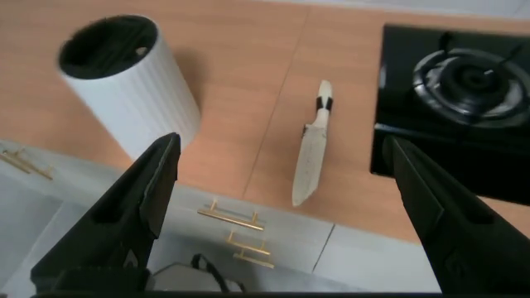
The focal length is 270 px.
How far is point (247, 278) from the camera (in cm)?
112.7
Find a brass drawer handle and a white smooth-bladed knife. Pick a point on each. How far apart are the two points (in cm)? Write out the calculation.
Brass drawer handle: at (209, 212), depth ≈ 59.2 cm
White smooth-bladed knife: at (315, 131), depth ≈ 49.3 cm
Offset across the image ≈ 27.4 cm
Depth offset = 59.2 - 49.3 = 9.9 cm
Distance = √(offset across the image² + depth offset²) = √(27.4² + 9.9²) = 29.1 cm
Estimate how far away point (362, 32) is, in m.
0.637
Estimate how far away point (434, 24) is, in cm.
63.1
